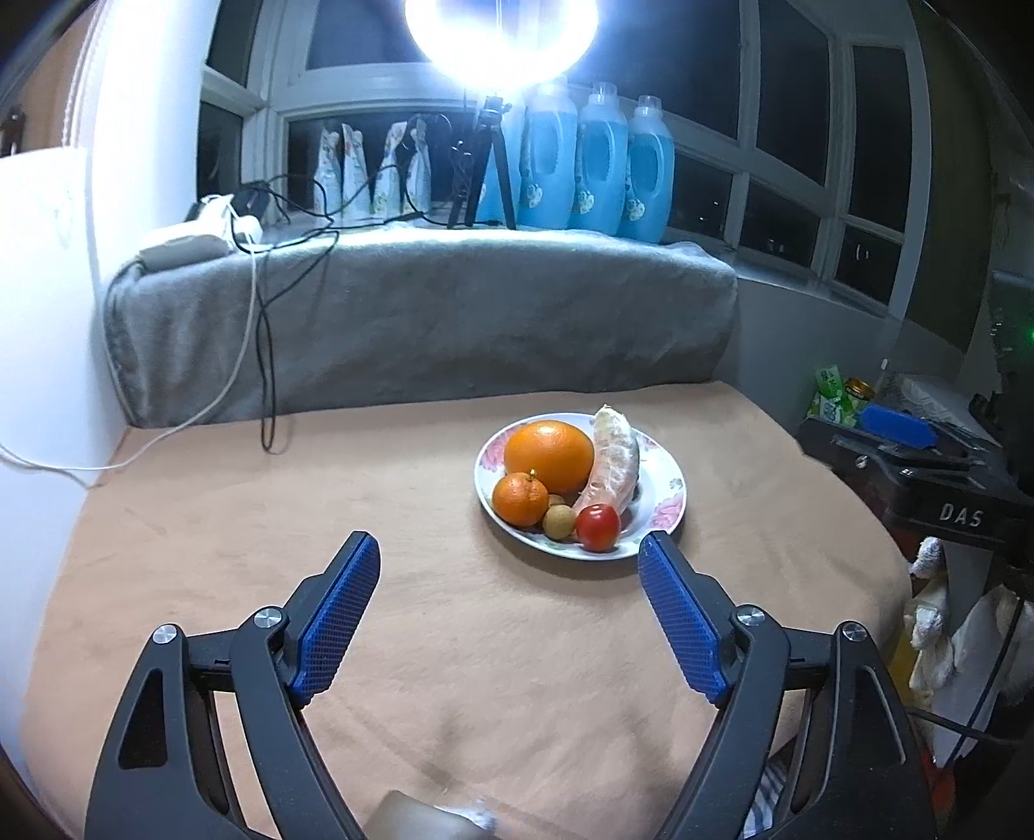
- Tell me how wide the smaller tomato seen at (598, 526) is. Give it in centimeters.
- 3.1 cm
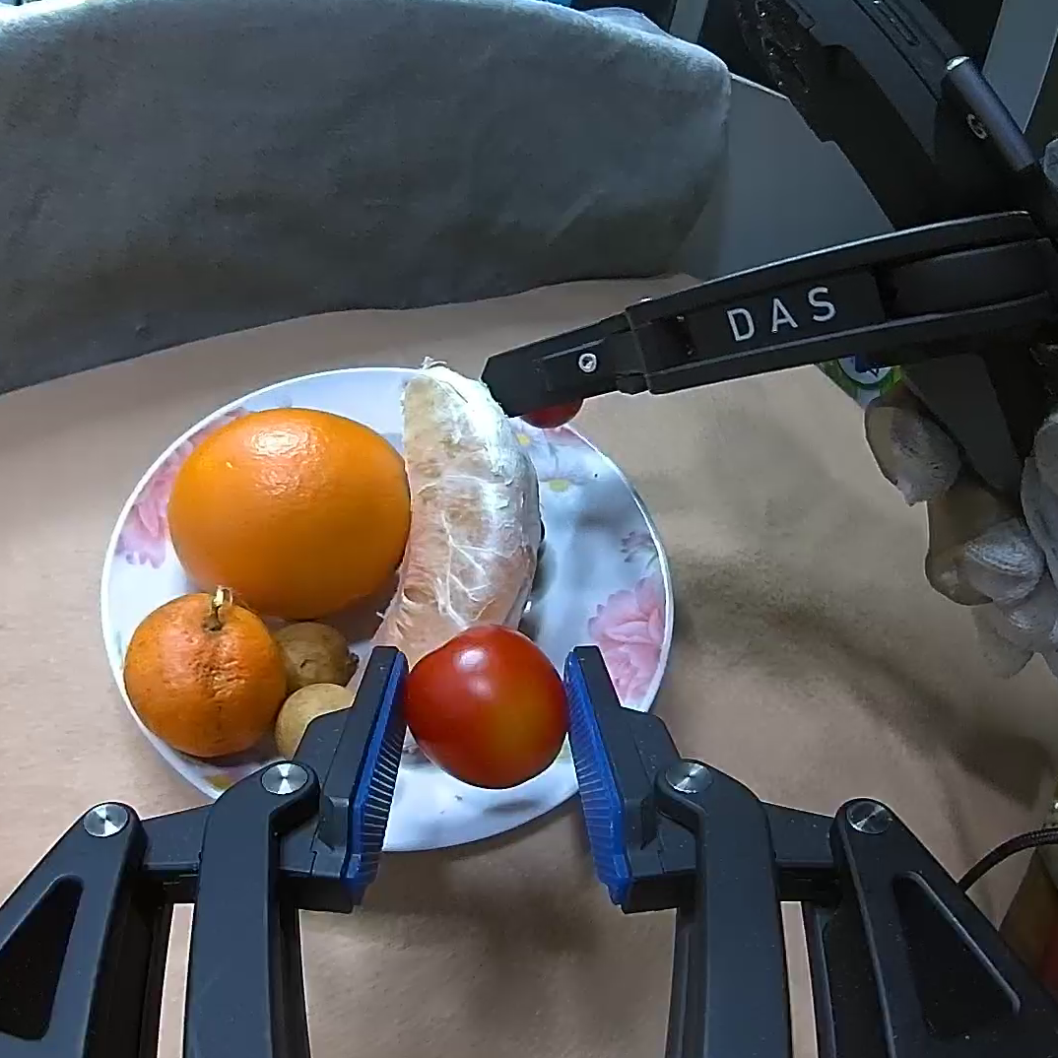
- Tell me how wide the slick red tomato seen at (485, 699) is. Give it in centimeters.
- 2.9 cm
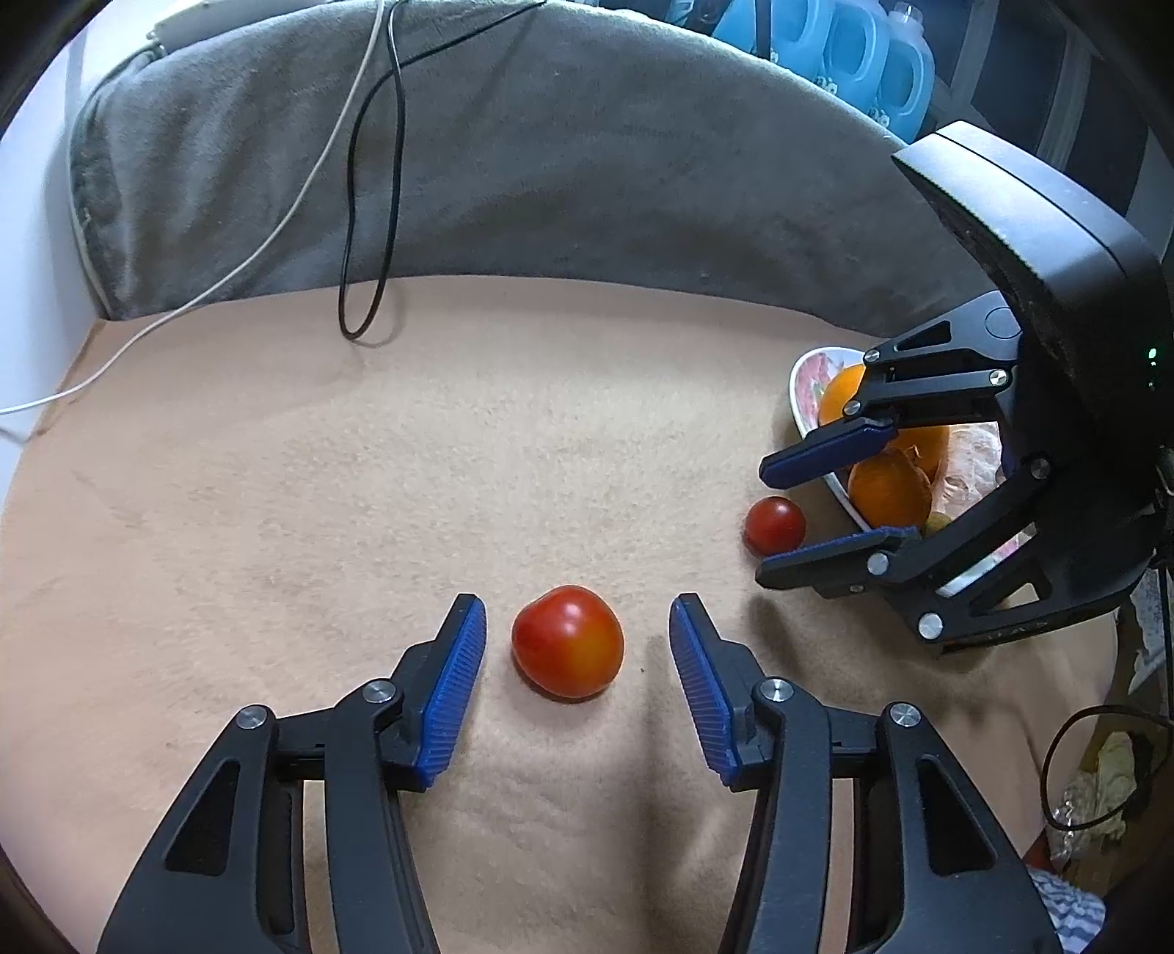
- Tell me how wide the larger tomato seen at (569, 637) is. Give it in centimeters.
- 3.0 cm
